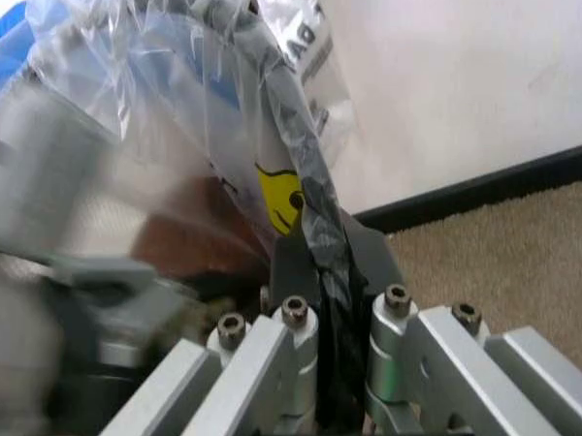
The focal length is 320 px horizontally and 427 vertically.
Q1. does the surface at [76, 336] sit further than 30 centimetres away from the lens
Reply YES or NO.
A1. NO

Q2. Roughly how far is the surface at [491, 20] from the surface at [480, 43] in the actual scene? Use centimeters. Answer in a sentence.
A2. It's about 2.0 centimetres.

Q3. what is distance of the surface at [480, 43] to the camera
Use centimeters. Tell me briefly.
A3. 37.5 centimetres or so.

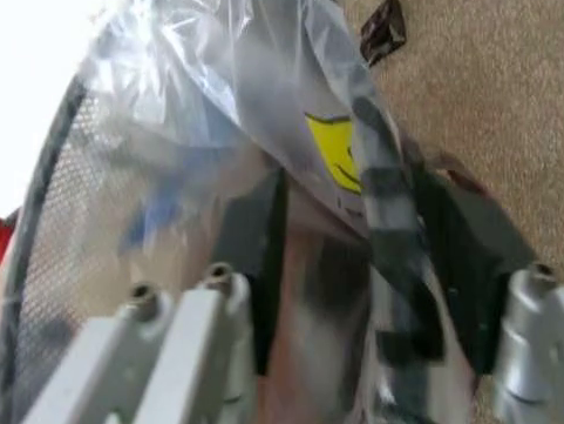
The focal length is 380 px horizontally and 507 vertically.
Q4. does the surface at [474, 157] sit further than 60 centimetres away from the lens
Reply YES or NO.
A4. NO

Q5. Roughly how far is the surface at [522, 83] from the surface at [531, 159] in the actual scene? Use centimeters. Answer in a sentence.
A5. It's about 5.3 centimetres.

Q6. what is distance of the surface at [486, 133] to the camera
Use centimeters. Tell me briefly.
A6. 33.1 centimetres or so.

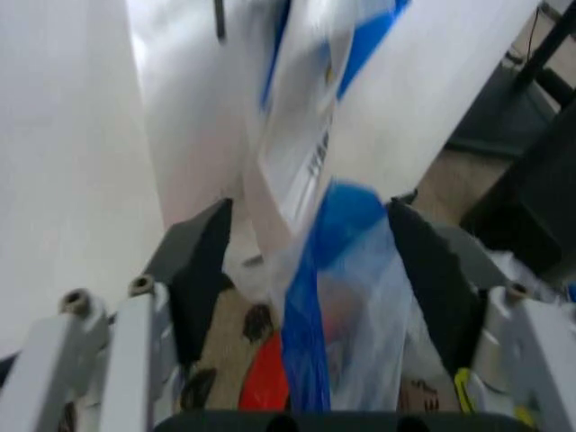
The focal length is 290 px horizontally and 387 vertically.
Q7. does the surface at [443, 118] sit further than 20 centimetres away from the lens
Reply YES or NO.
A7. YES

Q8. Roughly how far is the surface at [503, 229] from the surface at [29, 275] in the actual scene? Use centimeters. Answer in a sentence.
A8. It's about 90.7 centimetres.

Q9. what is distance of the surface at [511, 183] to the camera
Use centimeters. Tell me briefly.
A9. 69.5 centimetres or so.

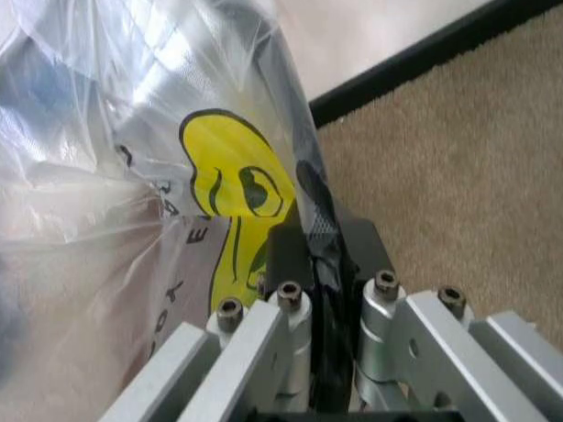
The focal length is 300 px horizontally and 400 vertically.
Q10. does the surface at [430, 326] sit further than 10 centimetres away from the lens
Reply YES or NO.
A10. NO

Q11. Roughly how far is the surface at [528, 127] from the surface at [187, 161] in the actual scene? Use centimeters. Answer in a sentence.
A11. It's about 43.9 centimetres.

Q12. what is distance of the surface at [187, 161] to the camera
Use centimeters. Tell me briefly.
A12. 13.5 centimetres or so.

